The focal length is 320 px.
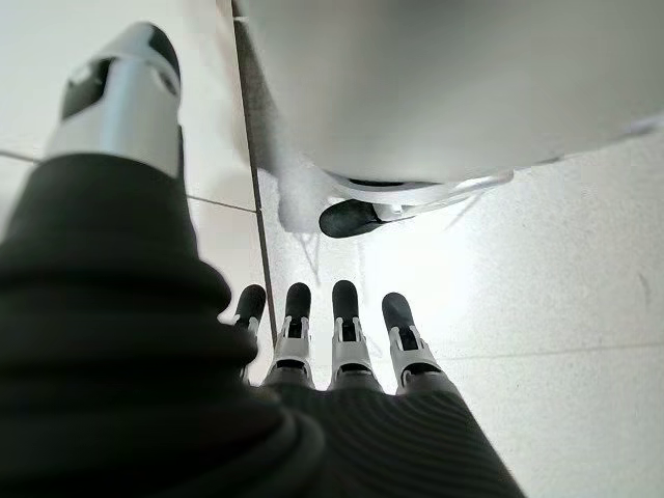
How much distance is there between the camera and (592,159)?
54.3 centimetres

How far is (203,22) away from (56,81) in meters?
0.306

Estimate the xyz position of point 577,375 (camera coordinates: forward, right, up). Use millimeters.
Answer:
(535, 423, -230)

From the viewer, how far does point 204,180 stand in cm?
41.8

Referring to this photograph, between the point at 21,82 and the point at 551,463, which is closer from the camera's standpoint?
the point at 21,82

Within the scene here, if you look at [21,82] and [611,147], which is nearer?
[21,82]

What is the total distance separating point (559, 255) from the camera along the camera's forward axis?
54.4cm

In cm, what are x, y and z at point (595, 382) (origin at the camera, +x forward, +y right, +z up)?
(53.2, 44.8, -24.1)

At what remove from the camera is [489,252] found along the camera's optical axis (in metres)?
0.555

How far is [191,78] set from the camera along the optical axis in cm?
41.3

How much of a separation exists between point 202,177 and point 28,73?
0.702ft

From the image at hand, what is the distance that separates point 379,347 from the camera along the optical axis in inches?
22.29

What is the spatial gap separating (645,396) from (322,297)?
0.526 metres

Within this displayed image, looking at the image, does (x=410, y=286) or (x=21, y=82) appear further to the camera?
(x=410, y=286)

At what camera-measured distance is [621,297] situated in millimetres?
533

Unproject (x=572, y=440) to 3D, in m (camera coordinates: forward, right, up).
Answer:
(0.529, 0.410, -0.331)

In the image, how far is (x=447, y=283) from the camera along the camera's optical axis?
56.0 centimetres

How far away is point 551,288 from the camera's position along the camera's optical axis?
544 millimetres

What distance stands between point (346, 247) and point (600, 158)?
16.91 inches

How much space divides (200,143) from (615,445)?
0.768 metres

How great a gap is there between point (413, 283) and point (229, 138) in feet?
1.270
